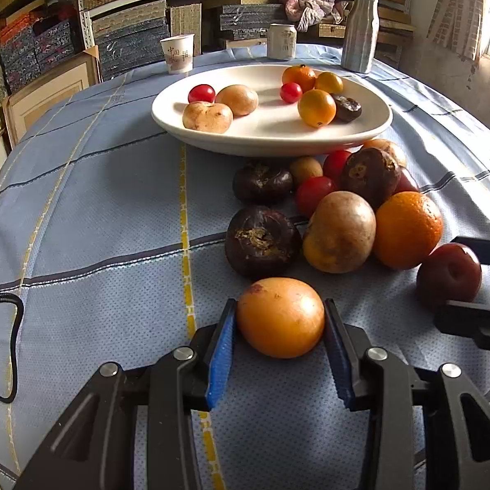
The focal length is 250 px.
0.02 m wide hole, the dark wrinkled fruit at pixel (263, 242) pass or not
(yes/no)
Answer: No
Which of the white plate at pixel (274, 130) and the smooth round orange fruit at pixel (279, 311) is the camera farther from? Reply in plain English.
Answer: Of the white plate at pixel (274, 130) and the smooth round orange fruit at pixel (279, 311), the more distant from the viewpoint is the white plate.
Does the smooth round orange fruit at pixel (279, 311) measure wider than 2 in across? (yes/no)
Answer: No
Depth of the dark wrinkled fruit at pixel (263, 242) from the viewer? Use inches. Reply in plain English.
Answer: The dark wrinkled fruit at pixel (263, 242) sits 5.4 in from the camera.
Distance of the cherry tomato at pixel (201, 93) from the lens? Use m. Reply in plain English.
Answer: Relative to the camera, the cherry tomato at pixel (201, 93) sits at a depth of 0.238 m.
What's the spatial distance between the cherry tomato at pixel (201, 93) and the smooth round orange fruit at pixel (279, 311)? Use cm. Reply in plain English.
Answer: In the real scene, the cherry tomato at pixel (201, 93) and the smooth round orange fruit at pixel (279, 311) are separated by 25.4 cm, point to point.
